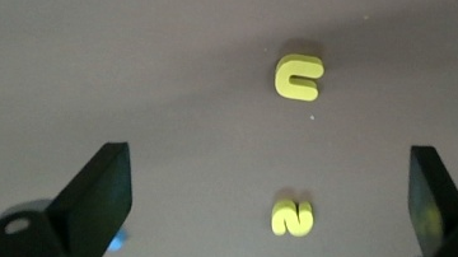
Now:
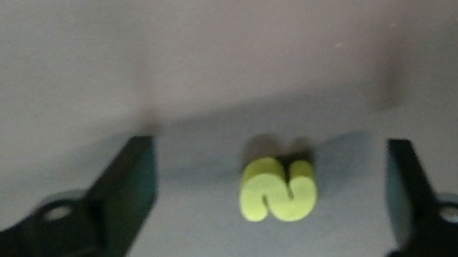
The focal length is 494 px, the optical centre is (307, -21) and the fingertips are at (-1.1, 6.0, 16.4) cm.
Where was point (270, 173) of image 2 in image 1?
[288, 208]
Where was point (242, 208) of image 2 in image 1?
[272, 227]
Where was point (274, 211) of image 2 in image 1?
[289, 229]
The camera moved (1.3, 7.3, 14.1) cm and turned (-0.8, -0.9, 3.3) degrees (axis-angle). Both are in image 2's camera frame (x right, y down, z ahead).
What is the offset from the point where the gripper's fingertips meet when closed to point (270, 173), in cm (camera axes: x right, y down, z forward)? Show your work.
In image 1: (288, 208)
Lens distortion: small
With the camera's turn undone = (288, 208) rotated by (0.8, 0.9, -3.3) degrees = (309, 200)
Shift in x = 309 − 270 = 39 px
Pixels from centre = 309 − 307 = 2 px
Depth = (focal length × move right − pixels from centre × move ahead) / shift = (494 × 1.3 − 2 × 14.1) / 39 = (642.2 − 28.2) / 39 = 614 / 39 = 15.7 cm
Right of the camera = (x − centre x) × depth / focal length = (270 − 307) × 15.7 / 494 = -1.2 cm
Down from the camera = (y − centre y) × depth / focal length = (173 − (-21)) × 15.7 / 494 = 6.2 cm
Offset = (right, down, depth) − fingertips = (-1.2, 6.2, 15.7) − (-1.1, 6.0, 16.4) = (-0.1, 0.2, -0.7) cm
Is that point where the fingertips would close? yes
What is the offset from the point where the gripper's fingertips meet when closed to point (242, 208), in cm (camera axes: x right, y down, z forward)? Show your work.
In image 1: (272, 227)
Lens distortion: small
With the camera's turn undone = (272, 227) rotated by (0.8, 0.9, -3.3) degrees = (294, 220)
Shift in x = 294 − 242 = 52 px
Pixels from centre = 294 − 307 = -13 px
Depth = (focal length × move right − pixels from centre × move ahead) / shift = (494 × 1.3 − (-13) × 14.1) / 52 = (642.2 − (-183.3)) / 52 = 825.5 / 52 = 15.9 cm
Right of the camera = (x − centre x) × depth / focal length = (242 − 307) × 15.9 / 494 = -2.1 cm
Down from the camera = (y − centre y) × depth / focal length = (208 − (-21)) × 15.9 / 494 = 7.4 cm
Offset = (right, down, depth) − fingertips = (-2.1, 7.4, 15.9) − (-1.1, 6.0, 16.4) = (-1.0, 1.4, -0.5) cm
Is that point where the fingertips would close? maybe
